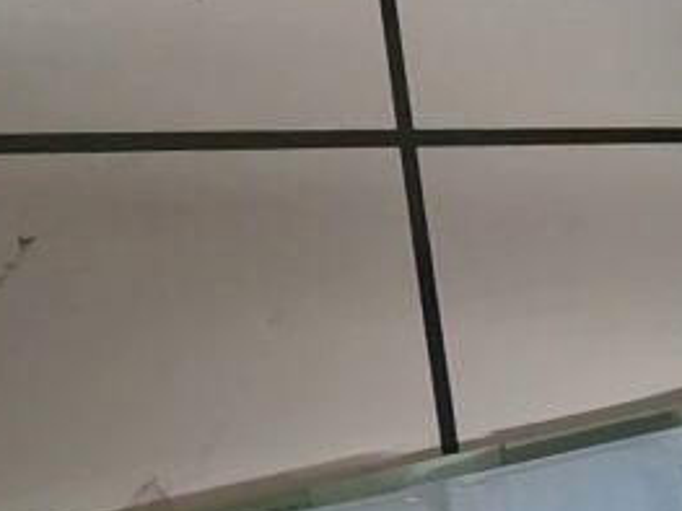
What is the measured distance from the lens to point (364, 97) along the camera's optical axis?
0.719 ft

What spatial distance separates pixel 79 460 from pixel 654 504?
4.83 inches

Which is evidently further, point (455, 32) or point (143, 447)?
point (455, 32)

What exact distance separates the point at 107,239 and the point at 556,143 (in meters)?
0.10

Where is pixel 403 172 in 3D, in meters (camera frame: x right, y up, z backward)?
(0.013, 0.017, -0.218)

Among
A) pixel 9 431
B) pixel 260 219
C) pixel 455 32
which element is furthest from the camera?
pixel 455 32

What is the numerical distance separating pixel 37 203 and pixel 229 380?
4.8 centimetres

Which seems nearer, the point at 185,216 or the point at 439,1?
the point at 185,216

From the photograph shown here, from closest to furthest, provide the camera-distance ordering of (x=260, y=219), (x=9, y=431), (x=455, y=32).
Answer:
(x=9, y=431)
(x=260, y=219)
(x=455, y=32)

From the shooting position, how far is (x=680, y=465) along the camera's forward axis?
225mm

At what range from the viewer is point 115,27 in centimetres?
20.3

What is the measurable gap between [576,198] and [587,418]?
50 millimetres

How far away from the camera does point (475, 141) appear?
227 mm

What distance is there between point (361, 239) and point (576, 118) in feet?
0.21

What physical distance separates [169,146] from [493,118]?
7.3 centimetres

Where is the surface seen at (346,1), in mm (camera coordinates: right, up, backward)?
(1, 54, -222)

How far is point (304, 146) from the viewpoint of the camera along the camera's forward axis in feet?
0.70

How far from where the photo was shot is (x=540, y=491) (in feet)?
0.69

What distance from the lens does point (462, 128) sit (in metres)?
0.23

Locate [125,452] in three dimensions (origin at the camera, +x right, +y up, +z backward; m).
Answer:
(-0.039, -0.036, -0.186)

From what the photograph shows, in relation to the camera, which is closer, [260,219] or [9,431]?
[9,431]

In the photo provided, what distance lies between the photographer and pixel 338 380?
0.668 ft

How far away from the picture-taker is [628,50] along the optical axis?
24.7cm
